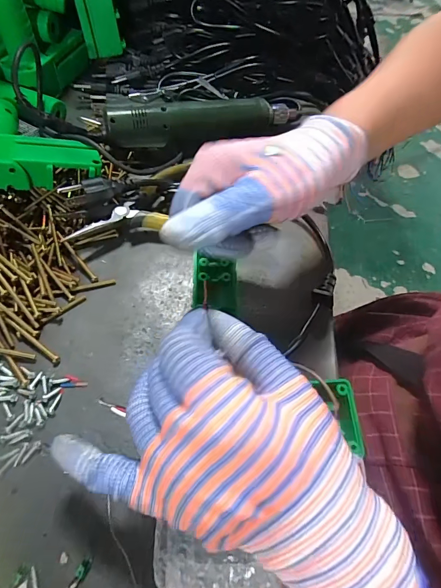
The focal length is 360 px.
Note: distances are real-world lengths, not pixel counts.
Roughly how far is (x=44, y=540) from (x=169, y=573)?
0.079 meters

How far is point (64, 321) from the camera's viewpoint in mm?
285

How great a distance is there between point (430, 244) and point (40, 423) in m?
1.441

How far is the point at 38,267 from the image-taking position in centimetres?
28.6

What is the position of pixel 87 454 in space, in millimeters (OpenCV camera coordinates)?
(-70, 80, 196)

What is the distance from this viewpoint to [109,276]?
1.001ft

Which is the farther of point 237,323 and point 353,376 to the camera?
point 353,376

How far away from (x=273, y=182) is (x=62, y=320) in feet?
0.661

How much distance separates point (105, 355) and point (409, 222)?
1.397 m

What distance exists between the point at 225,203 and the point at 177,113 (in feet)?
0.754

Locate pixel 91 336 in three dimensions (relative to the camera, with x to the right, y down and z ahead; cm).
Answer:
(-10.2, 3.1, 28.2)

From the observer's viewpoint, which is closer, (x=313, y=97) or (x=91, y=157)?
(x=91, y=157)

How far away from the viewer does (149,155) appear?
371 millimetres

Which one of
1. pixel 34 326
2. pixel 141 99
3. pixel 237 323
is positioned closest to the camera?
pixel 237 323

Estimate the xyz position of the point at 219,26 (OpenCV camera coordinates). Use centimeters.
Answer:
(-0.1, -33.6, 40.5)

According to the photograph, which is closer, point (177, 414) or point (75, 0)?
point (177, 414)

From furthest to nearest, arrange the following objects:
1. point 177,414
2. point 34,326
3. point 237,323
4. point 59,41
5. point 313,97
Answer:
point 313,97 → point 59,41 → point 34,326 → point 237,323 → point 177,414

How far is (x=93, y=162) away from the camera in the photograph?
29.7cm

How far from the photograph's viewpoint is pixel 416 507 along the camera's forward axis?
0.944 feet

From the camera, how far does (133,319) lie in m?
0.290

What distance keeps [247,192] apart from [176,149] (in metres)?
0.226

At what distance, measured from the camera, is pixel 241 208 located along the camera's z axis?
0.180m

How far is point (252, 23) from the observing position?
40.1 centimetres
